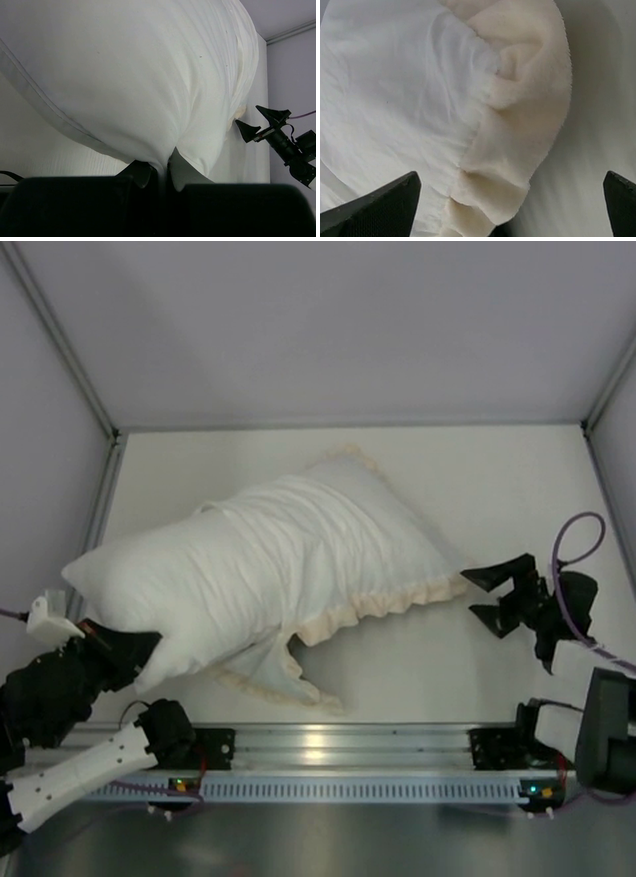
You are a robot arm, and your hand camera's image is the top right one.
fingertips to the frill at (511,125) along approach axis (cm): 3.9
